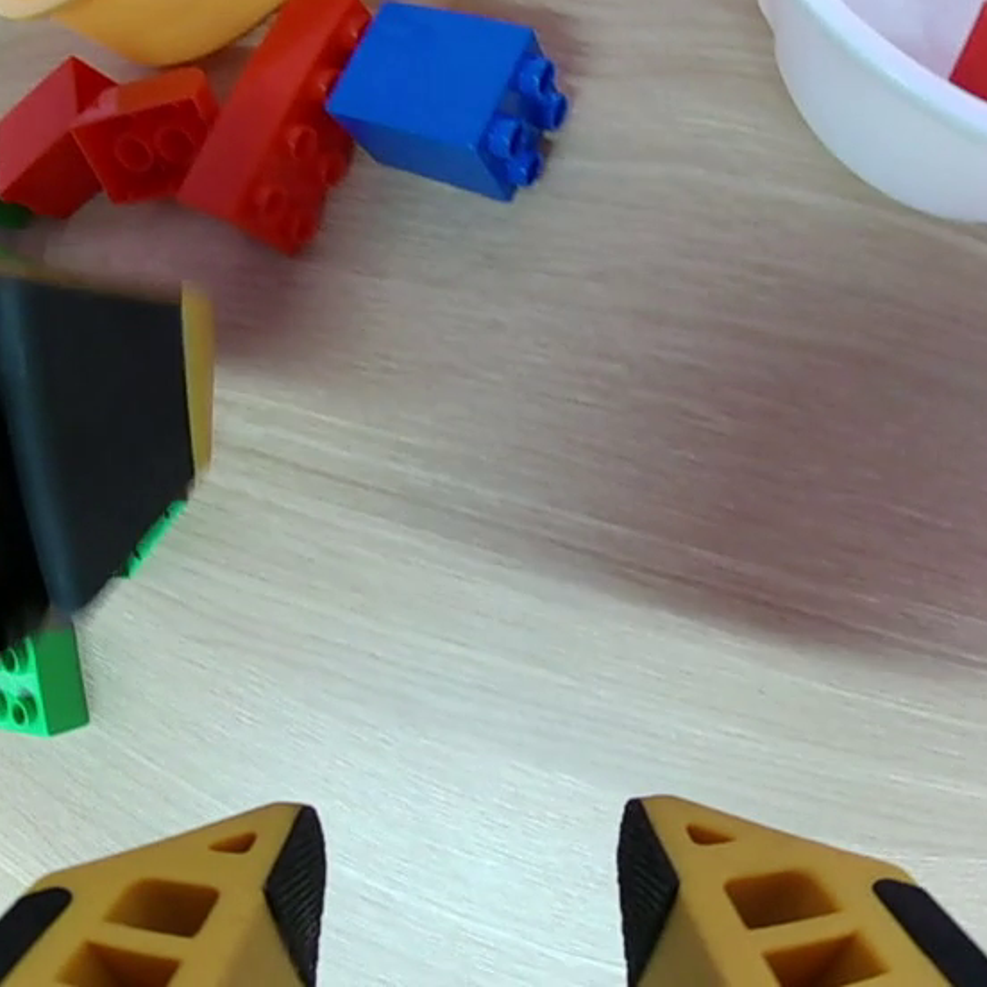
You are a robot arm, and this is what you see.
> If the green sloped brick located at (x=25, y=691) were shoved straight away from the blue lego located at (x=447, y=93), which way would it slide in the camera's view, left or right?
Left
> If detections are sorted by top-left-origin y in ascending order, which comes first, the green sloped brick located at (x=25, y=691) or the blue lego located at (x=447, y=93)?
The blue lego
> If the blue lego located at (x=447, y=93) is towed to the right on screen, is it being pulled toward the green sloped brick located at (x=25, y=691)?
No
